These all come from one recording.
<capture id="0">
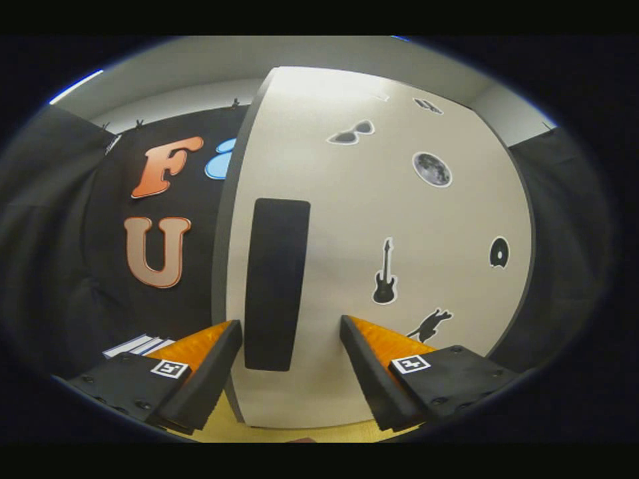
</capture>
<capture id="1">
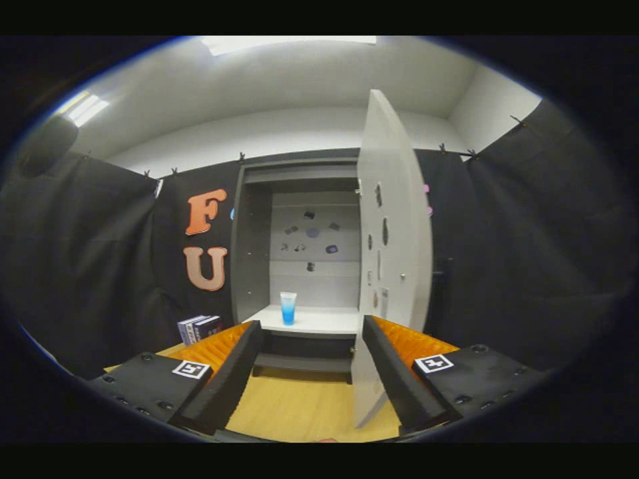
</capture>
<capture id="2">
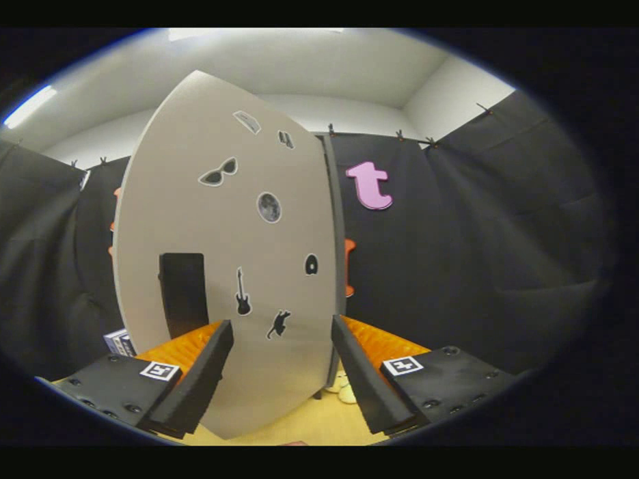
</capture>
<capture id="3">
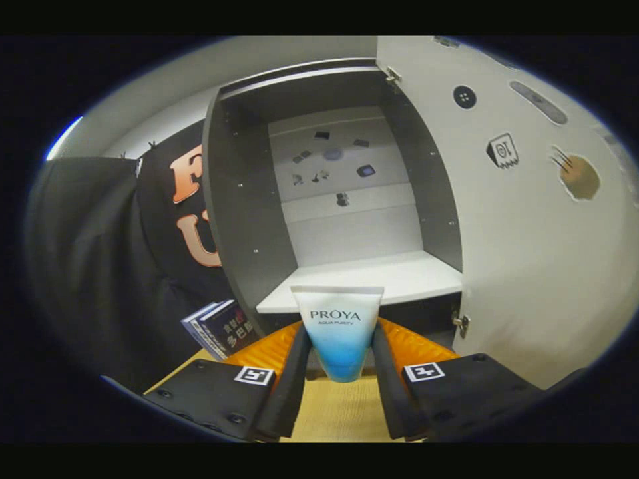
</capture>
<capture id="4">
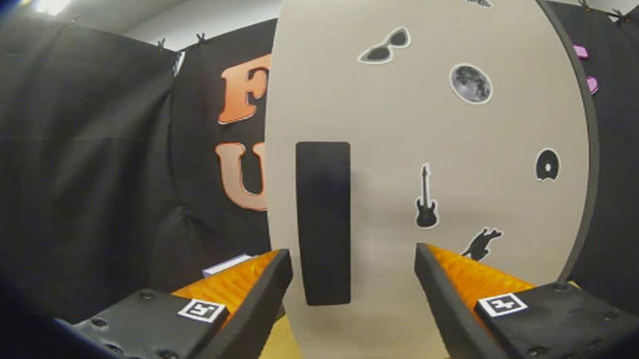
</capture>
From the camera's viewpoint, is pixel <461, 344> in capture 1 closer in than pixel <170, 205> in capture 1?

Yes

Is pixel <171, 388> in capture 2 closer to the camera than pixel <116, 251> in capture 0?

Yes

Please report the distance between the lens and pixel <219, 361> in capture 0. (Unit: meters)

Roughly 0.091 metres

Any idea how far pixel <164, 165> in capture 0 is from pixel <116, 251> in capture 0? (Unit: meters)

Roughly 0.525 metres

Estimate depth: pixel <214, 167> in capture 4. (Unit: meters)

Roughly 1.211 metres

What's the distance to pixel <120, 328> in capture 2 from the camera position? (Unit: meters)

Roughly 0.783 metres

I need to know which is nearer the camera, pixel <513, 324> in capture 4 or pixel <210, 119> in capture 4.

Pixel <513, 324> in capture 4

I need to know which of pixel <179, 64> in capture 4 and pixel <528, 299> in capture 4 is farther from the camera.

Pixel <179, 64> in capture 4

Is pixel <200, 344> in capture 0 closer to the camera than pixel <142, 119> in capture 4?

Yes

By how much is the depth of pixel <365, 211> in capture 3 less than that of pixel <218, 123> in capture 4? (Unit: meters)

0.515 metres

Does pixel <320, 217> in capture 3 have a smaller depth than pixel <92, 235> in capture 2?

Yes

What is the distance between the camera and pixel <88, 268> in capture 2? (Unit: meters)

Roughly 0.778 metres

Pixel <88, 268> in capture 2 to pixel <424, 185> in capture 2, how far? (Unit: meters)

Roughly 2.026 metres

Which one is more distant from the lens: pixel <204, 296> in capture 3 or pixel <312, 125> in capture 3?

Pixel <204, 296> in capture 3

